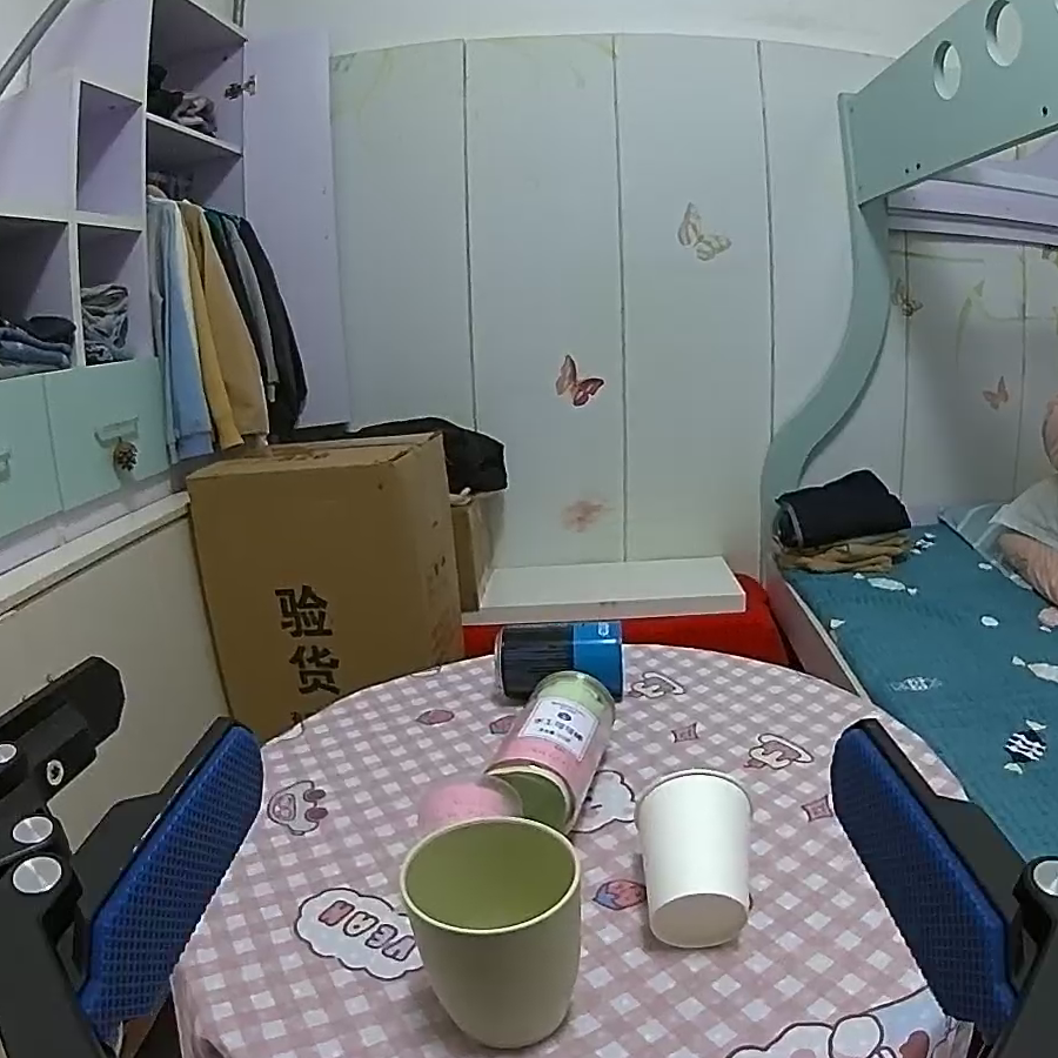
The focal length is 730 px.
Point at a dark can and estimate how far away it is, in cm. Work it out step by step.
Position in the image: (531, 654)
Edge pixels: (496, 662), (622, 660)
Size in pixels = sqrt((622 - 496)^2 + (662 - 660)^2) = 126 px
True size: about 11.0 cm
Distance = focal length * true size / size in pixels = 730 * 11.0 / 126 = 63.7 cm
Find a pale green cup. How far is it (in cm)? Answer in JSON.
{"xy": [493, 892], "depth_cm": 32.6}
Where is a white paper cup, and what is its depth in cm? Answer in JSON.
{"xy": [695, 818], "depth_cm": 37.6}
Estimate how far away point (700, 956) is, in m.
0.34
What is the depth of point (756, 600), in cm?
178.8
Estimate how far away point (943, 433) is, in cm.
182.3
